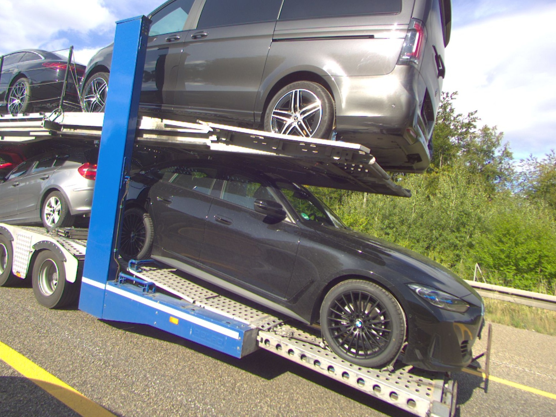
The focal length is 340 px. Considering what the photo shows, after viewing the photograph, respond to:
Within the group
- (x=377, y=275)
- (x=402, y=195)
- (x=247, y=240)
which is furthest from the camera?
(x=402, y=195)

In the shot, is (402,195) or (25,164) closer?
(402,195)

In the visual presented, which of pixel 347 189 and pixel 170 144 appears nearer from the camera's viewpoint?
pixel 170 144

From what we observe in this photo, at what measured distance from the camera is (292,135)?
3.21 metres

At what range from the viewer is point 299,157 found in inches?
118

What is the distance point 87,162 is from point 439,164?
4780mm

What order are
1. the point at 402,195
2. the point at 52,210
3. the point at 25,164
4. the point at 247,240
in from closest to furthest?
1. the point at 247,240
2. the point at 402,195
3. the point at 52,210
4. the point at 25,164

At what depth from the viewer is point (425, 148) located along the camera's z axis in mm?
3136

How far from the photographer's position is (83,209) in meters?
4.77

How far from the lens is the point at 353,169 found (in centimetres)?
340

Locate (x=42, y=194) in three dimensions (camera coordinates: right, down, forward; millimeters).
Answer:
(-3639, -204, 5160)

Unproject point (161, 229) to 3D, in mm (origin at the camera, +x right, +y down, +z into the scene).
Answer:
(-1371, 238, 3962)

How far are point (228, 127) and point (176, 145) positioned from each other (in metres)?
0.73

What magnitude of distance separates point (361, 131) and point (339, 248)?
100cm

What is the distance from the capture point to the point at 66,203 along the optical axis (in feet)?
16.3

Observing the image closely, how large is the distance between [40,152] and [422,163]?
6.78 m

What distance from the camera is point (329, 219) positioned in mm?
3206

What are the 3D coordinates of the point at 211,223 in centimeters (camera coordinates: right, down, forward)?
(-69, 15, 350)

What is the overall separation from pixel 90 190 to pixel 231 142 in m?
2.65

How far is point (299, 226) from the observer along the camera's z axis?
311cm

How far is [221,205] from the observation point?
3.47m

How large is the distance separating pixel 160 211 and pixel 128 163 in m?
0.83

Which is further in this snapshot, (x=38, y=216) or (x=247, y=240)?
(x=38, y=216)
